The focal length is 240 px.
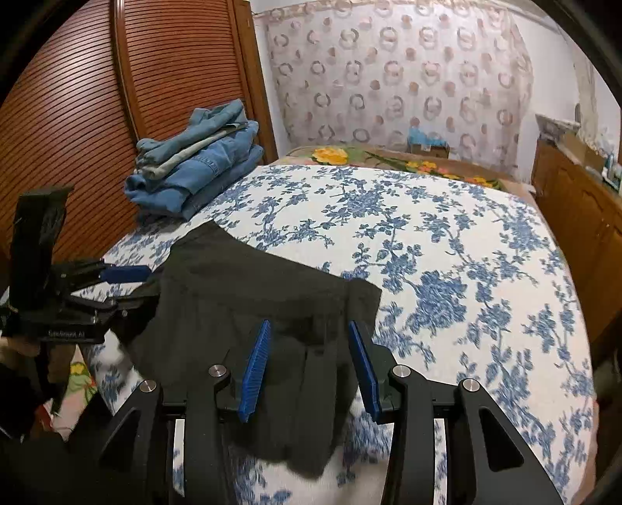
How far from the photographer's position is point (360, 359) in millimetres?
91

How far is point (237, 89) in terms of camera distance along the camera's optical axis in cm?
103.2

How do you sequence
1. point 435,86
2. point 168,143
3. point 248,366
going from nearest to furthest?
point 248,366, point 168,143, point 435,86

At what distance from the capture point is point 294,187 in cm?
36.8

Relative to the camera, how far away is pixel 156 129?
28.66 inches

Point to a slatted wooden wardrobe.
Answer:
(78, 117)

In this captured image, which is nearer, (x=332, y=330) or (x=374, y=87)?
(x=332, y=330)

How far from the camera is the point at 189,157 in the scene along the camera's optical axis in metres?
0.33

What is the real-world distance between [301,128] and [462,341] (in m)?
2.36

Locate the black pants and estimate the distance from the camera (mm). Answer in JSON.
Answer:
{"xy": [241, 288], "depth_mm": 206}

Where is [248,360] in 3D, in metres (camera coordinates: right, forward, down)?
(-0.022, 0.086, 0.034)

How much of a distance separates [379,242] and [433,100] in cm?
188.9

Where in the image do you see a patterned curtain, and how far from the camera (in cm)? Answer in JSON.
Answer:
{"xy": [389, 78], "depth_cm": 141.1}

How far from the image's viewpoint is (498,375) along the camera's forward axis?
0.12 m

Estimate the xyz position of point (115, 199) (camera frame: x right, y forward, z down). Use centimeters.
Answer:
(-70.6, 68.1, -26.0)

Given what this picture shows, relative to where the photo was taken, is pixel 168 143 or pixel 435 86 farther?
pixel 435 86

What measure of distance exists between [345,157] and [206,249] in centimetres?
119.7

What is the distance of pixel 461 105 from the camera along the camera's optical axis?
1.26 meters

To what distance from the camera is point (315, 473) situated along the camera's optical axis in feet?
0.34

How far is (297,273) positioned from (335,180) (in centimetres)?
21.9
